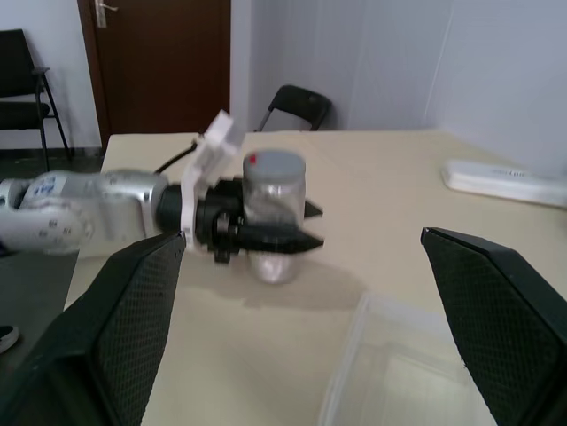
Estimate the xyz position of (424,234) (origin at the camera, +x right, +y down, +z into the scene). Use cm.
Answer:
(4.3, 0.7, 10.3)

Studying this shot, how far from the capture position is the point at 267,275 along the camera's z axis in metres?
0.325

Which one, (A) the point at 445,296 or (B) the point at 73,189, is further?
(B) the point at 73,189

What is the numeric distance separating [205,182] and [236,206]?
31 mm

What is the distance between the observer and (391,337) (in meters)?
0.287

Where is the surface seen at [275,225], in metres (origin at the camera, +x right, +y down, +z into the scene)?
(-0.002, 0.012, 0.286)

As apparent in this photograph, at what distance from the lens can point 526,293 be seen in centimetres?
6.4

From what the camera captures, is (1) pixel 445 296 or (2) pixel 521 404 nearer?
(2) pixel 521 404

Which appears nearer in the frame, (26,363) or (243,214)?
(26,363)

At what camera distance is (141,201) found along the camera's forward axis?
0.902ft

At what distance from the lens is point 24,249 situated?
27.1cm

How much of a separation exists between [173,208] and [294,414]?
6.87 inches

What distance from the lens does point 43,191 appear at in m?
0.262

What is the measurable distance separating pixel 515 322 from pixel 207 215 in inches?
9.30

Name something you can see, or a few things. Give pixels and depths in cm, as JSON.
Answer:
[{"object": "jar", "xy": [273, 202], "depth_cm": 28.0}]

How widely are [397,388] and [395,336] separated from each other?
4.7 centimetres

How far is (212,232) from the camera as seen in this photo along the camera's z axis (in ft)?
0.917

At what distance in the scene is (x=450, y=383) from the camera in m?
0.257
